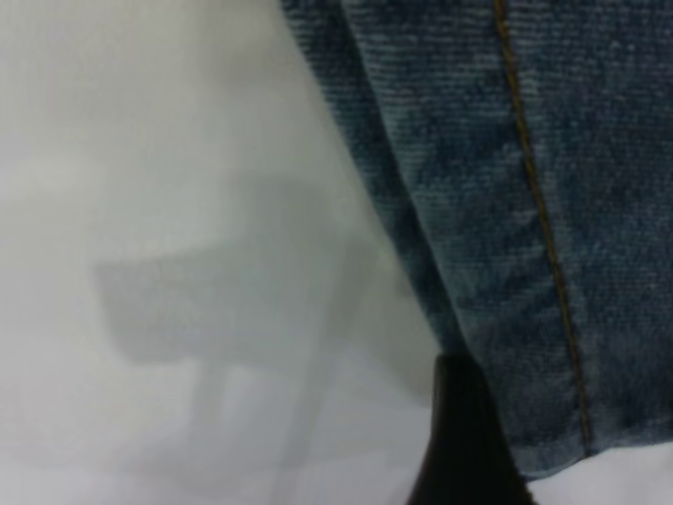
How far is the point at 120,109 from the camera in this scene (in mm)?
107

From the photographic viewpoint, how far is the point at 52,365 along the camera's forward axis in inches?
5.18

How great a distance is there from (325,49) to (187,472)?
104mm

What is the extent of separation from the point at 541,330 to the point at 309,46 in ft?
0.197

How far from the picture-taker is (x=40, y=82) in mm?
104

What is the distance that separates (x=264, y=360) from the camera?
13.3 cm

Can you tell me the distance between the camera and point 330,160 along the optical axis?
11.0 cm

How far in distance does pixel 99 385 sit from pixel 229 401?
0.027 m

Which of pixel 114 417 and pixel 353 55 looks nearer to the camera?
pixel 353 55

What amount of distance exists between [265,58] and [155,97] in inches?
0.77

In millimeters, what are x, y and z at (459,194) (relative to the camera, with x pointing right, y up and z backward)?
(18, 10, -98)

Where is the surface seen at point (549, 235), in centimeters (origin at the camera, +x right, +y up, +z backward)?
(3.2, 0.4, -10.2)

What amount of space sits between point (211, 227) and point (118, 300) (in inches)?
0.96

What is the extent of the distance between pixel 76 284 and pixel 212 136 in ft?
0.129

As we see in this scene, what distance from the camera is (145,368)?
133 millimetres

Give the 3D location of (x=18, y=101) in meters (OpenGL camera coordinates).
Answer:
(-0.053, 0.026, -0.106)

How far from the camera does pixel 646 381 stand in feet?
0.383

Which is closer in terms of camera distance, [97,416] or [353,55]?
[353,55]

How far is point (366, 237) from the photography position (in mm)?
117

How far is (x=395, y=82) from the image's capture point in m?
0.093

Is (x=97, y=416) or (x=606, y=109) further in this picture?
(x=97, y=416)
